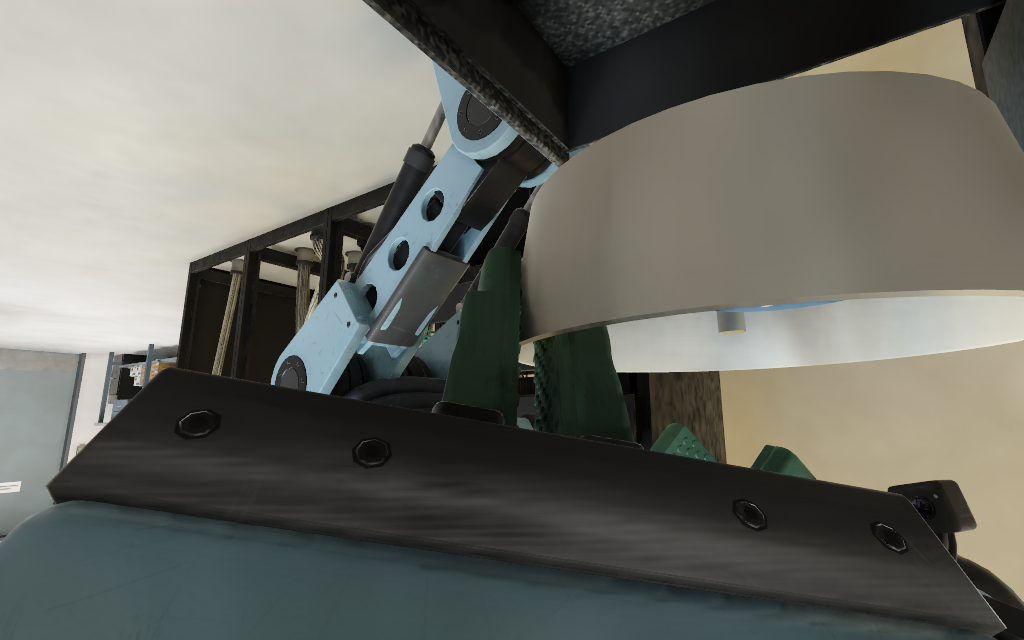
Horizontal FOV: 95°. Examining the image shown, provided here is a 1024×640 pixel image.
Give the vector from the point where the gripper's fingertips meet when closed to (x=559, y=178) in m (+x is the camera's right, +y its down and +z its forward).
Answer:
(0.007, -0.024, -0.031)

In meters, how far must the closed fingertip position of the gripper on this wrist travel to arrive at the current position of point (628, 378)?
0.85

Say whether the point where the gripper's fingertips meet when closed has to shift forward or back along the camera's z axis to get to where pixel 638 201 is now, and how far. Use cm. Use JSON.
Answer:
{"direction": "back", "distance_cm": 5.5}

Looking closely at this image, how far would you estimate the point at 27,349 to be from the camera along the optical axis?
555.4 cm

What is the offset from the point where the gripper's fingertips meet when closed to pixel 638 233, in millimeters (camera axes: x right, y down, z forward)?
(20, -5, -58)

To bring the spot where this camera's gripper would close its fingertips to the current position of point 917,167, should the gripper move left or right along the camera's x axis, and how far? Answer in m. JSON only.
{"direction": "right", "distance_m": 0.065}

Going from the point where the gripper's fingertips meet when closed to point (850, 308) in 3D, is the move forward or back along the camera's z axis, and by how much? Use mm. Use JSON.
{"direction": "forward", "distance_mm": 23}

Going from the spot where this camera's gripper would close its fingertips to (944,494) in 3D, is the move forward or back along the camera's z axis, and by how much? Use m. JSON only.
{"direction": "forward", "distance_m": 0.077}

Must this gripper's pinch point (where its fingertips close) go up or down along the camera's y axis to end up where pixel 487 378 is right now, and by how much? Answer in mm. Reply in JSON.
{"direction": "down", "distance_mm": 24}

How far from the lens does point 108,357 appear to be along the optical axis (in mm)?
6070

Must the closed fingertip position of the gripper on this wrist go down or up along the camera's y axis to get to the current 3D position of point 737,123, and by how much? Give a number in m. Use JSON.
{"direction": "up", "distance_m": 0.025}

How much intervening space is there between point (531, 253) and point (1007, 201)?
0.09m

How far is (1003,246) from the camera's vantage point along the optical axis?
0.08 metres

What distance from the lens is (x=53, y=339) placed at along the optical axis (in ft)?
15.65

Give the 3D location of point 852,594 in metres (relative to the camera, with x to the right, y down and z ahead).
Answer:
(0.041, 0.033, 0.057)

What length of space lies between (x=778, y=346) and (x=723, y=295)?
0.445ft

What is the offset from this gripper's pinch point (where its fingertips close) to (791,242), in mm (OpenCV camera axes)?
(42, 0, -72)

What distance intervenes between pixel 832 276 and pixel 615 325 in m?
0.13

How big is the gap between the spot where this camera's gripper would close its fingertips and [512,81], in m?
0.22

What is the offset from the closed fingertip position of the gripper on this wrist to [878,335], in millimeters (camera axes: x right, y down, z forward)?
(125, 18, 15)
